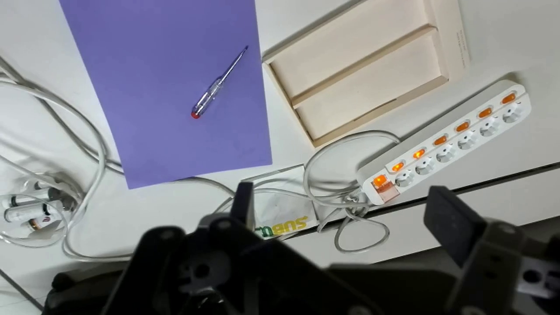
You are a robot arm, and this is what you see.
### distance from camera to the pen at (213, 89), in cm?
Somewhere near 51.2 centimetres.

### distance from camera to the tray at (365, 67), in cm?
Somewhere near 50.6 centimetres.

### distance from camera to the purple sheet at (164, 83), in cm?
Somewhere near 50.0 centimetres.

